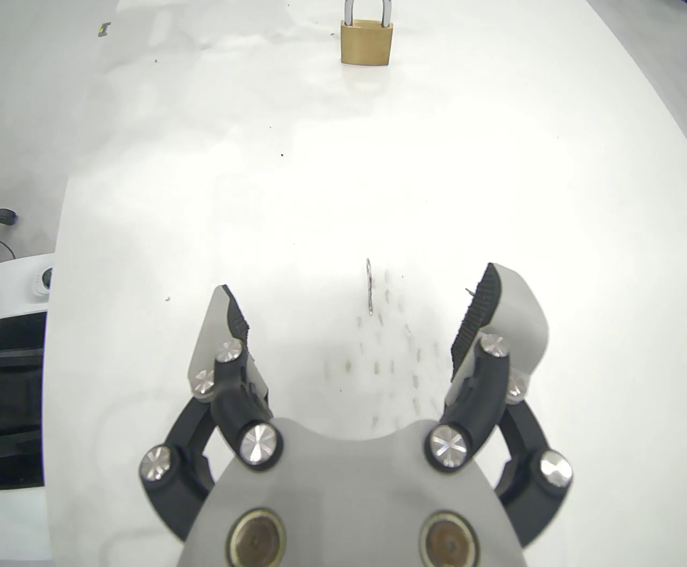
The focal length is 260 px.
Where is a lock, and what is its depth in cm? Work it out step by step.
Position in the image: (367, 41)
Opposite edges: (340, 33), (392, 33)
Size in the image = 392 - 340 = 52 px
Real size ≈ 4.6 cm
Distance from the camera = focal length · real size / size in the image = 260 · 4.6 / 52 = 23.0 cm
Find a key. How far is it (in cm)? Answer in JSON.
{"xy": [370, 287], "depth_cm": 17.0}
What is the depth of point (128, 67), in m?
0.240
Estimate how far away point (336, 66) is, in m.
0.237
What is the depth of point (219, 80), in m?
0.231
